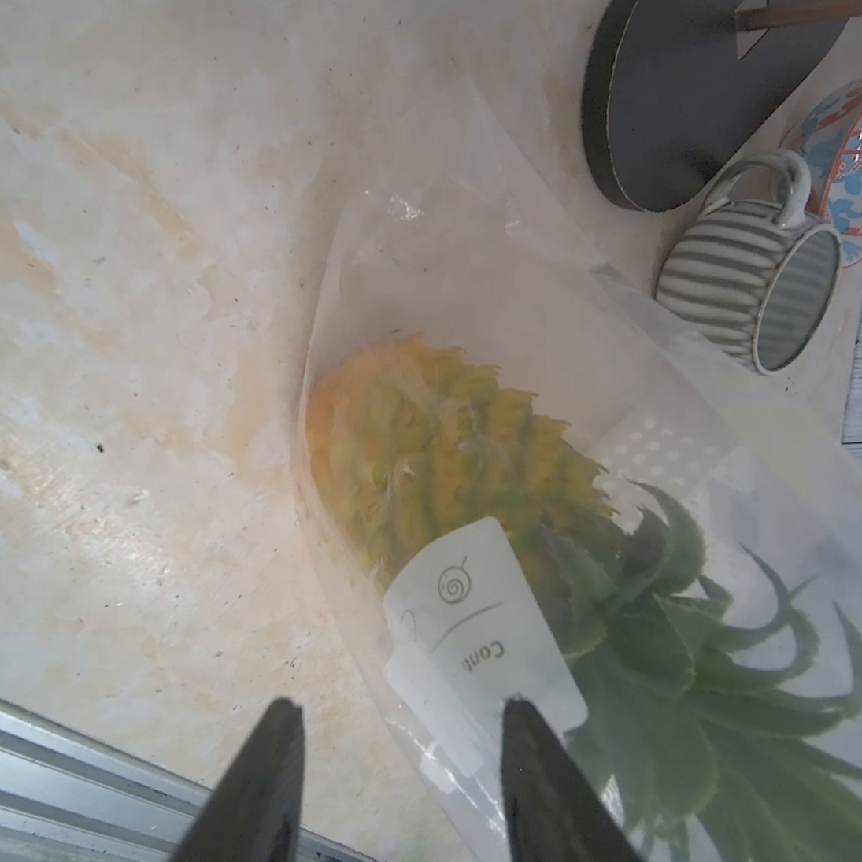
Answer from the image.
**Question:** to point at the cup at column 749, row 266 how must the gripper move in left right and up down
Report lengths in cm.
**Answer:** Right by 21.4 cm and up by 2.0 cm.

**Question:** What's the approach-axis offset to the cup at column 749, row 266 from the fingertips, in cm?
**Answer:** 24.9 cm.

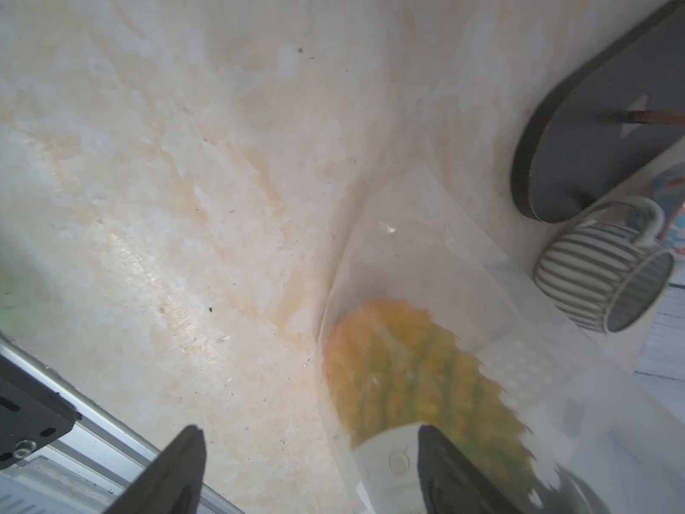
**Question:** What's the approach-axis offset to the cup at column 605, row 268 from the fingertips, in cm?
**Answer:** 17.6 cm.

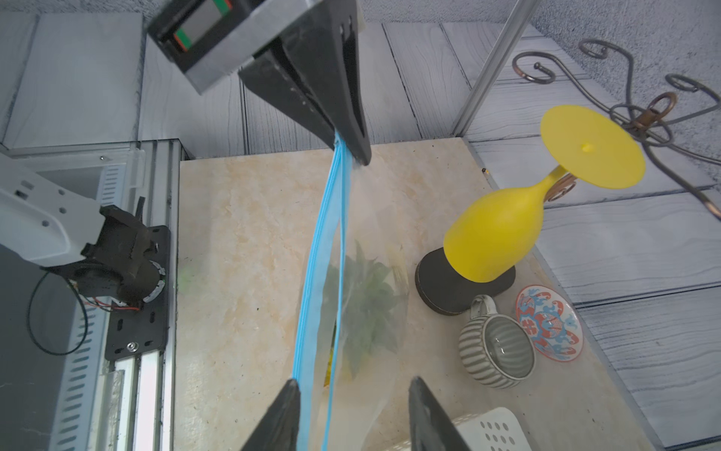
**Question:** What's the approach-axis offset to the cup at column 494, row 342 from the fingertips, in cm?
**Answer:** 21.1 cm.

